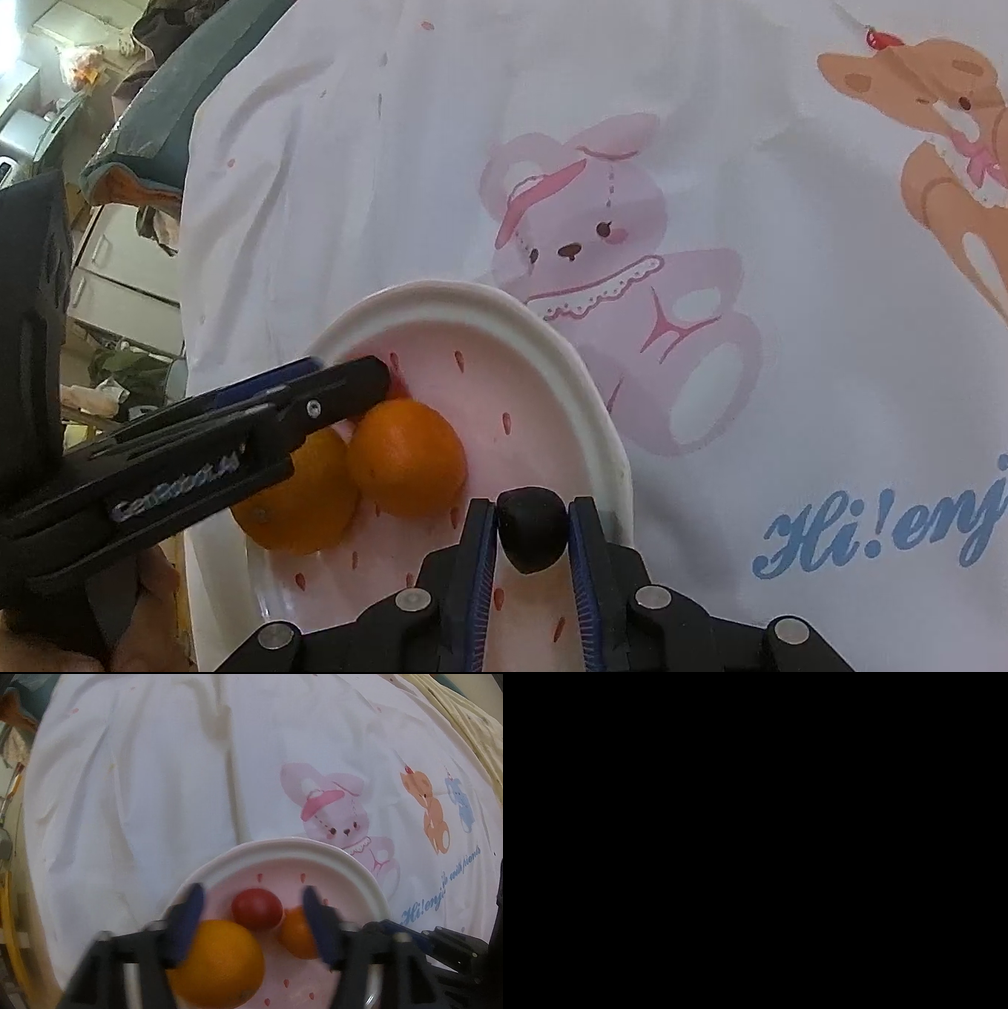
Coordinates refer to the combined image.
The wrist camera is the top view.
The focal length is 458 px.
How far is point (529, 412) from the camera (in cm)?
15.7
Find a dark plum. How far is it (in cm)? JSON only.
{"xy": [531, 529], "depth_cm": 11.7}
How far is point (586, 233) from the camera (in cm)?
16.0
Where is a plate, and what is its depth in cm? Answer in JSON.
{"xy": [609, 454], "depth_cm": 12.3}
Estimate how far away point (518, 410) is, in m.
0.162
